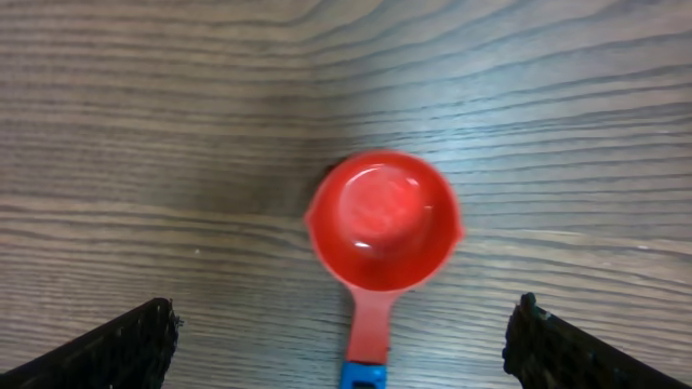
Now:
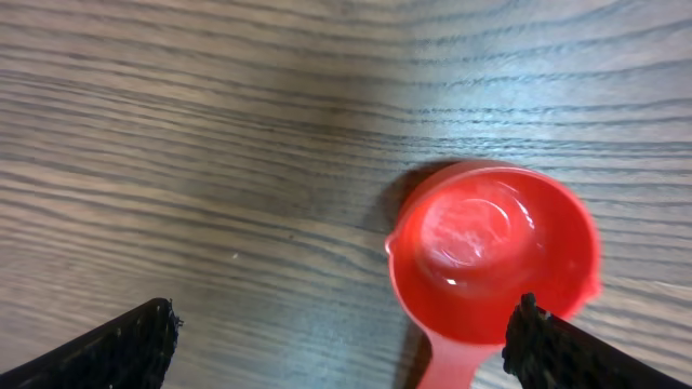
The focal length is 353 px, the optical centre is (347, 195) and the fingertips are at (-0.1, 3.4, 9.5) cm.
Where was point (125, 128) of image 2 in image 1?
[95, 156]
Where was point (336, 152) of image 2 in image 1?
[269, 157]
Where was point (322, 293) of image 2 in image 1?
[272, 273]
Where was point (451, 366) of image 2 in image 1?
[371, 310]
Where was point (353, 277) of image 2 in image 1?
[295, 256]
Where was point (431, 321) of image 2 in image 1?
[353, 279]
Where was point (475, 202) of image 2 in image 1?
[378, 184]
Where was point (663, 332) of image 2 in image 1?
[536, 268]
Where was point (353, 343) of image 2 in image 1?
[302, 311]
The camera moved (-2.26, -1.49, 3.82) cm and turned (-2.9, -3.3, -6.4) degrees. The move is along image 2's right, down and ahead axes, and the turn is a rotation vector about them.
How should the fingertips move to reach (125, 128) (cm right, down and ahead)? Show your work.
In image 1: (95, 156)
Lens distortion: small
Corrected for the turn = (95, 156) rotated by (2.9, 3.3, 6.4) degrees = (129, 114)
Shift in y = 114 - 128 = -14 px
Pixels from centre = 114 - 195 = -81 px
Depth = (focal length * move down - pixels from centre * move ahead) / shift = (353 * (-1.49) - (-81) * 3.82) / (-14) = (-525.97 - (-309.42)) / (-14) = -216.55 / (-14) = 15.5 cm
Right of the camera = (x - centre x) * depth / focal length = (125 - 347) * 15.5 / 353 = -9.7 cm
Down from the camera = (y - centre y) * depth / focal length = (128 - 195) * 15.5 / 353 = -2.9 cm
Offset = (right, down, depth) - fingertips = (-9.7, -2.9, 15.5) - (-0.1, 3.4, 9.5) = (-9.6, -6.3, 6.0) cm
Would closing now pinch that exact spot? no
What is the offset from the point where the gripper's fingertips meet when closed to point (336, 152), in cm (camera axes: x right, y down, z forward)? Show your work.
In image 1: (269, 157)
Lens distortion: small
Corrected for the turn = (269, 157) rotated by (2.9, 3.3, 6.4) degrees = (295, 132)
Shift in x = 295 - 336 = -41 px
Pixels from centre = 295 - 347 = -52 px
Depth = (focal length * move right - pixels from centre * move ahead) / shift = (353 * (-2.26) - (-52) * 3.82) / (-41) = (-797.78 - (-198.64)) / (-41) = -599.14 / (-41) = 14.6 cm
Right of the camera = (x - centre x) * depth / focal length = (336 - 347) * 14.6 / 353 = -0.5 cm
Down from the camera = (y - centre y) * depth / focal length = (152 - 195) * 14.6 / 353 = -1.8 cm
Offset = (right, down, depth) - fingertips = (-0.5, -1.8, 14.6) - (-0.1, 3.4, 9.5) = (-0.4, -5.2, 5.1) cm
Would closing now pinch that exact spot? no
